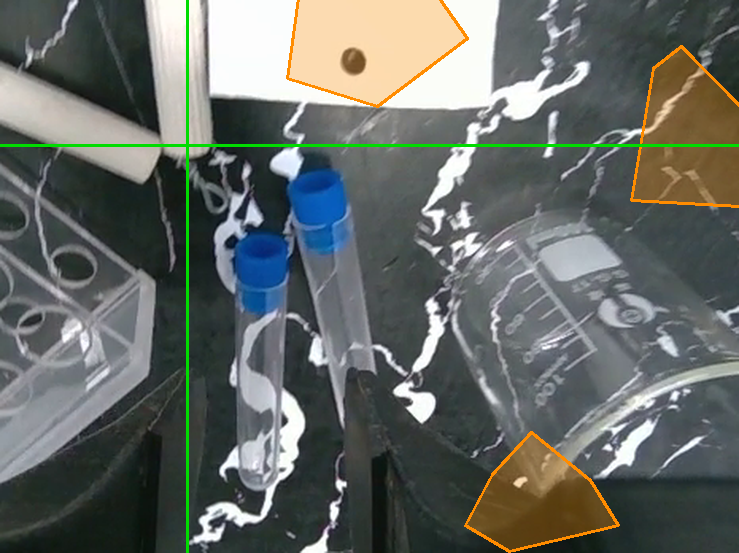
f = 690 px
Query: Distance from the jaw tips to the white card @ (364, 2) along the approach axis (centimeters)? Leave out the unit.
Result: 5.0
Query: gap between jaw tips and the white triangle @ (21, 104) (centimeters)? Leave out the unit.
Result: 7.6
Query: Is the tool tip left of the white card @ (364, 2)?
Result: yes
